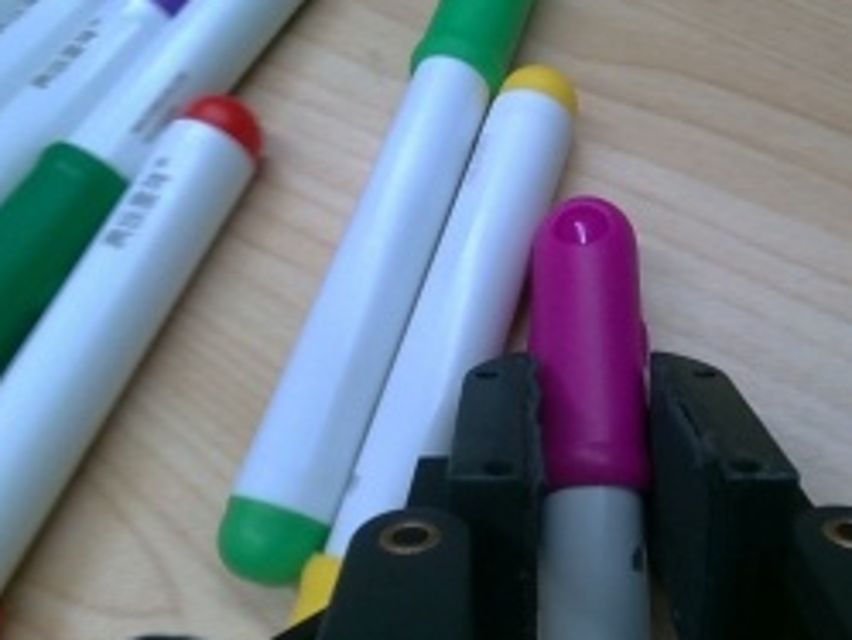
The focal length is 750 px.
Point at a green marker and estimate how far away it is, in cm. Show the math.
Pixel: (378, 275)
Edge pixels: (338, 243), (421, 276)
Size in the image = √((421 − 338)² + (276 − 243)²) = 89 px
True size ≈ 1.5 cm
Depth = focal length × true size ÷ size in the image = 750 × 1.5 ÷ 89 = 12.6 cm
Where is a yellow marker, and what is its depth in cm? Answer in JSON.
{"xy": [463, 302], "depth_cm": 11.7}
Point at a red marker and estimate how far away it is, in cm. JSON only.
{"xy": [63, 398], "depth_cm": 11.2}
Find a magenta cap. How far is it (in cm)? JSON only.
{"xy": [590, 340], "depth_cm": 9.3}
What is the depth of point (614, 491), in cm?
8.6
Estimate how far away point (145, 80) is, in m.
0.132
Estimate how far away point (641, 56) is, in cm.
14.9
